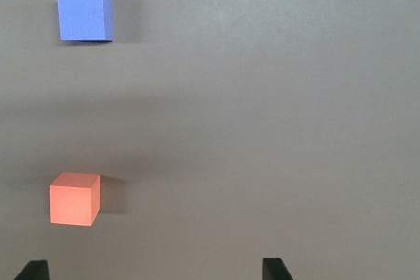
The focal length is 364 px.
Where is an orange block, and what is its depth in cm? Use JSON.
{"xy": [74, 198], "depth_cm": 53.4}
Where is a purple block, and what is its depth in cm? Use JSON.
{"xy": [83, 16], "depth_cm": 46.6}
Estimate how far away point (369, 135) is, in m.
0.56
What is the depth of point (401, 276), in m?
0.62
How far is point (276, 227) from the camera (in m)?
0.60
